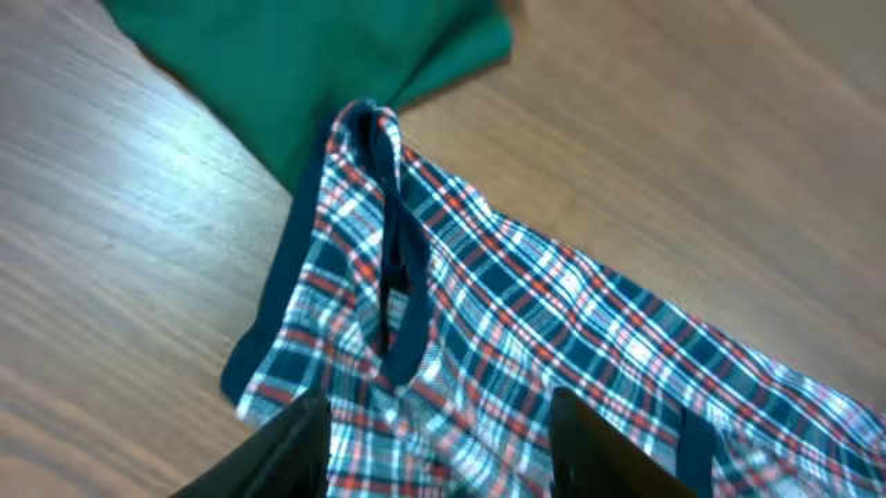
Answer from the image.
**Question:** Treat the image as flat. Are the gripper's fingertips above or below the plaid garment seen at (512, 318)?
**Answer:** The gripper's fingertips appear below the plaid garment seen at (512, 318) in the image.

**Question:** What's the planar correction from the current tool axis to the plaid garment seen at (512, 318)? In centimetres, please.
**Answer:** To line the gripper up with the plaid garment seen at (512, 318) in its own frame, it should move 5.3 cm to the right and 12.5 cm down.

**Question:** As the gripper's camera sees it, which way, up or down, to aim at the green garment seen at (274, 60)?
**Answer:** Head up to aim at the green garment seen at (274, 60).

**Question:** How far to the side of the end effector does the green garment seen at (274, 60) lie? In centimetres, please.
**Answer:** It comes to 10.3 cm to the left.

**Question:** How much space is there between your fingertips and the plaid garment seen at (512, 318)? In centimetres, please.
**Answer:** 25.3 cm in a straight line.

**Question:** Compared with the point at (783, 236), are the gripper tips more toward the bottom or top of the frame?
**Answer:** The gripper tips are nearer the bottom of the frame than the point at (783, 236).

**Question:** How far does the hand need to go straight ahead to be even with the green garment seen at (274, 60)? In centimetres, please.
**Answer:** The green garment seen at (274, 60): 22.4 cm.

